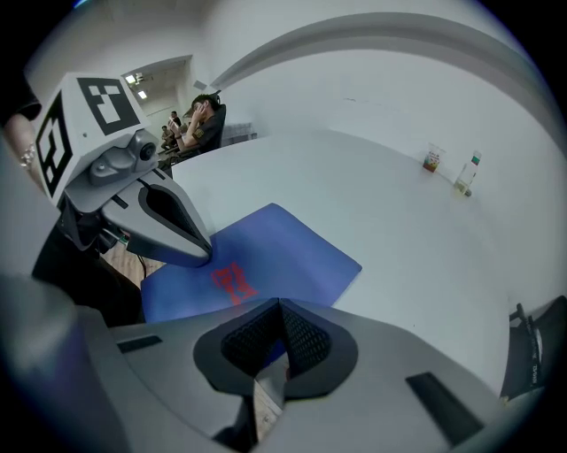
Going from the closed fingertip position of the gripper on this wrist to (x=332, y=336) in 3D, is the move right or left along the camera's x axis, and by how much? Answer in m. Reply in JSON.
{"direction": "right", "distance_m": 0.031}

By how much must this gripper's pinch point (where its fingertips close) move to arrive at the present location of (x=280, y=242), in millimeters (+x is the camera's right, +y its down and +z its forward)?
(8, -43, 42)

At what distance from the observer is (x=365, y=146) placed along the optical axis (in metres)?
0.481

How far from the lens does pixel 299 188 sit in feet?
0.757

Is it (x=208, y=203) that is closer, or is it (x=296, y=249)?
(x=296, y=249)

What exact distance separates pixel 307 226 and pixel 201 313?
15.1cm

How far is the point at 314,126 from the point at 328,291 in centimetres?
114.2

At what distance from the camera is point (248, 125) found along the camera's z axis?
4.278 feet

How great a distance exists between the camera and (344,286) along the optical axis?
0.112 metres

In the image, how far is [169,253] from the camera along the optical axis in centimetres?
9.6

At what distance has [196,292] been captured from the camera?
11.3 cm

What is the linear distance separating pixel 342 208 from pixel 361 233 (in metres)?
0.051

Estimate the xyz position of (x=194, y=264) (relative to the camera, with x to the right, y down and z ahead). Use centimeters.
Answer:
(-8.7, 3.2, 12.2)

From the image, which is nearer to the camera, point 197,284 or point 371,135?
point 197,284

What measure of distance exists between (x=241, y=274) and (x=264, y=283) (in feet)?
0.081

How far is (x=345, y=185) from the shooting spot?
0.779ft

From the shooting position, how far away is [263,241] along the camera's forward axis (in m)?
0.151

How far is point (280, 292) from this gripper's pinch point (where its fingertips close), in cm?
1.0

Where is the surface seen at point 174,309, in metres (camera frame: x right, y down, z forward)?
(-0.102, 0.074, 0.101)

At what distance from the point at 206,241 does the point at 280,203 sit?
4.64 inches

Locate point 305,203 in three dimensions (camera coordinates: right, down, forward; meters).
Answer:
(0.039, -0.045, 0.200)

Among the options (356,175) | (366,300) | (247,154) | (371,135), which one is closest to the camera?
(366,300)

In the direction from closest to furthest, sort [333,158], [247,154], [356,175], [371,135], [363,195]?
[363,195] < [356,175] < [333,158] < [247,154] < [371,135]

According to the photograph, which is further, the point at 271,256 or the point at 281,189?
the point at 281,189

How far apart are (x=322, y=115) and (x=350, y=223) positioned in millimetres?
1009

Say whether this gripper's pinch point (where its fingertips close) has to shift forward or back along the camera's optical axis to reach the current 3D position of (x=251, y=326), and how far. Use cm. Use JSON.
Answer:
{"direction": "back", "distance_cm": 3.9}

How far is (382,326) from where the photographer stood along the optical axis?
0.051m
